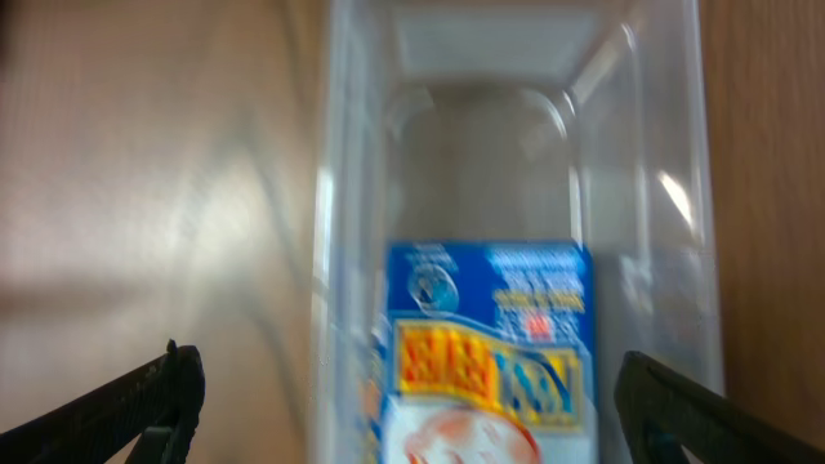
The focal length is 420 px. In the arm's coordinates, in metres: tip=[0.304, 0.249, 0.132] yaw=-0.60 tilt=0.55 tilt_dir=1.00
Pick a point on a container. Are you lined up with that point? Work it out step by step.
Container: at (517, 107)
Spot straight below the gripper: (412, 330)
Gap right in the image: about 0.062 m
Gap up in the image: about 0.126 m
Image right, in the arm's axes = (cos(yaw), sin(yaw)) = (cos(-0.60), sin(-0.60)) = (0.825, -0.565)
Image up, in the arm's axes = (-sin(yaw), cos(yaw)) = (0.565, 0.825)
Move = gap right * image right + gap up * image up = 0.062 * (0.825, -0.565) + 0.126 * (0.565, 0.825) = (0.122, 0.069) m
Goal = tip + move = (0.304, 0.249) + (0.122, 0.069) = (0.426, 0.318) m
Length of the move = sqrt(0.122^2 + 0.069^2) = 0.140 m
Lined up (within 0.02 m)? 0.140 >= 0.02, so no
